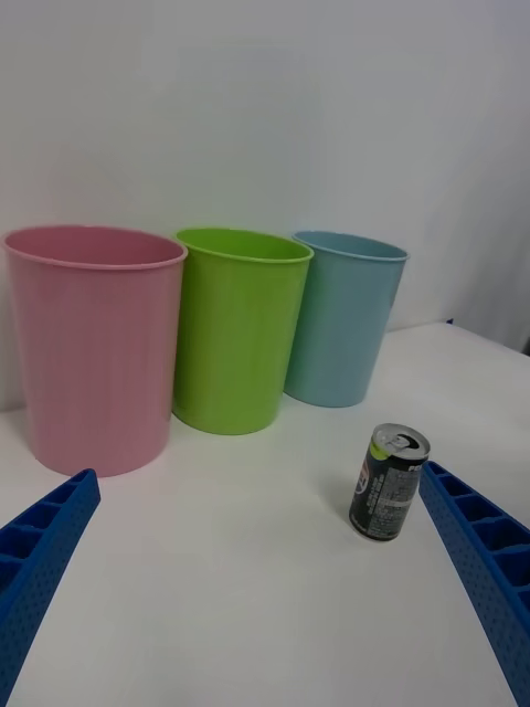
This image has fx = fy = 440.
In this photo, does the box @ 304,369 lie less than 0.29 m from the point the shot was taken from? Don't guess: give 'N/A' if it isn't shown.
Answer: N/A
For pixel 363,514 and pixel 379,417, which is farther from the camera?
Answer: pixel 379,417
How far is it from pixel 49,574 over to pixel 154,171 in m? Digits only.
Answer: 0.486
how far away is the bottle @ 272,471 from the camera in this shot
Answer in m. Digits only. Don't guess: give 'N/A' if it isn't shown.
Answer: N/A
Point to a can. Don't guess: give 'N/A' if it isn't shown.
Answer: 387,484
